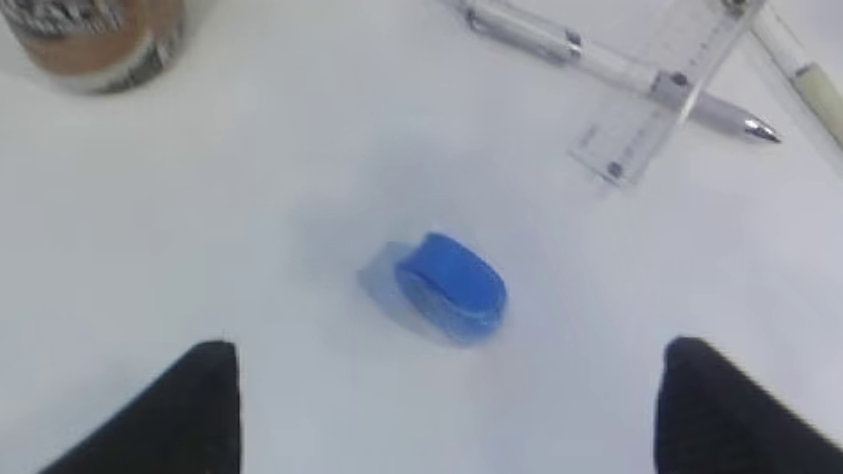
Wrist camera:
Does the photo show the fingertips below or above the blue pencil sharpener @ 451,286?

below

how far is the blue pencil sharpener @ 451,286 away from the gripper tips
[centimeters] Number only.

15.3

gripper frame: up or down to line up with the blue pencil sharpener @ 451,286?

down

